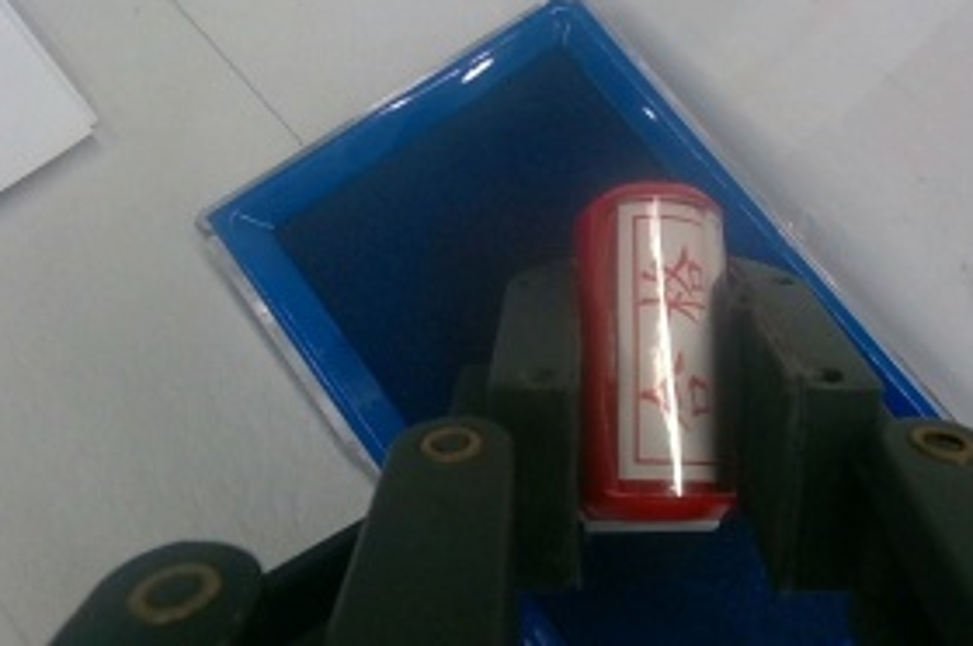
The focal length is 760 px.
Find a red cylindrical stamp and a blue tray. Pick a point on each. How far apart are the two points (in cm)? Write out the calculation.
Red cylindrical stamp: at (648, 230), depth ≈ 9.5 cm
Blue tray: at (377, 241), depth ≈ 13.5 cm
Offset across the image ≈ 4.5 cm
Depth offset = 13.5 - 9.5 = 4.0 cm
Distance = √(offset across the image² + depth offset²) = √(4.5² + 4.0²) = 6.0 cm
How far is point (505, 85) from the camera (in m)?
0.15
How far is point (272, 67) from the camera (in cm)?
16.1
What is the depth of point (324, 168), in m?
0.14
